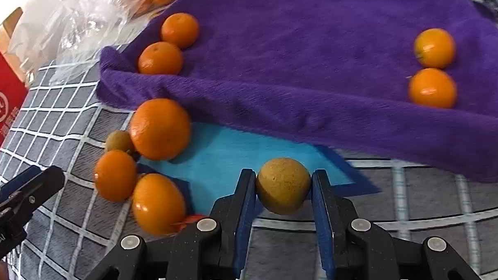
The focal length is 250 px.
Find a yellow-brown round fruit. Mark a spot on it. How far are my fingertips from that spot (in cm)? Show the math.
Where the fingertips would meet: pixel (285, 182), depth ~ 12.9 cm
Yellow-brown round fruit: pixel (283, 185), depth ~ 10.6 cm
Ahead = object depth - fingertip depth = 10.6 - 12.9 = -2.3 cm
Right of the fingertips ~ -0.1 cm
Down from the fingertips ~ -0.5 cm
Total distance = sqrt(ahead**2 + right**2 + down**2) = sqrt((-2.3)**2 + (-0.1)**2 + (-0.5)**2) = 2.4 cm
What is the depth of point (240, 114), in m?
0.156
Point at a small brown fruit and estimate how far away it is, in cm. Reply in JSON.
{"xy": [118, 141], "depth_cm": 15.6}
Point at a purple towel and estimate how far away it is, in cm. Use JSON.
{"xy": [320, 55], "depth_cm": 20.6}
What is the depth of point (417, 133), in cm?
12.5
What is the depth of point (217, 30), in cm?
25.6
